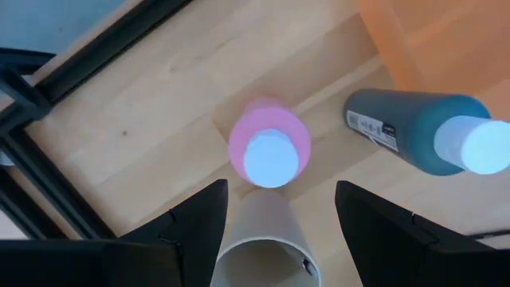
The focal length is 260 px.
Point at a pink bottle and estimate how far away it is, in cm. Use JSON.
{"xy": [269, 135], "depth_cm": 12.7}
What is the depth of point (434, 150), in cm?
14.6
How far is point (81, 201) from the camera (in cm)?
31.0
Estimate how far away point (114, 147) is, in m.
0.297
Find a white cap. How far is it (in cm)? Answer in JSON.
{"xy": [472, 139], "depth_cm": 12.3}
